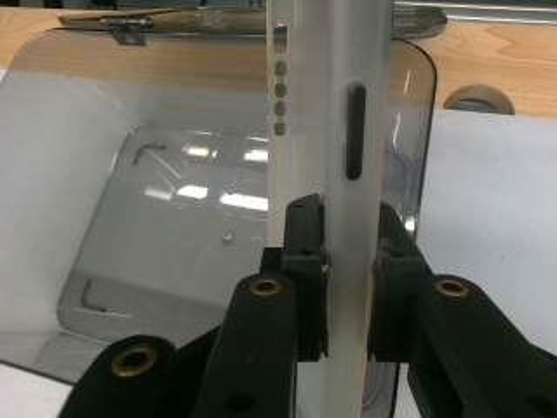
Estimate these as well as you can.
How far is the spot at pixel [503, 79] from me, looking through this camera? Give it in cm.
27.5 cm.
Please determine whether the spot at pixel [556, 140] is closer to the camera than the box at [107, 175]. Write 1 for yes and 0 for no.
1
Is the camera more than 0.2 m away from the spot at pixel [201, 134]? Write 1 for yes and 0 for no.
1
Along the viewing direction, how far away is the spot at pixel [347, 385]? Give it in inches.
3.4 in.
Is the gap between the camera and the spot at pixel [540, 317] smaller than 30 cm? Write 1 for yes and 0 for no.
1
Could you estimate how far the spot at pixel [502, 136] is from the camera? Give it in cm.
24.0 cm.
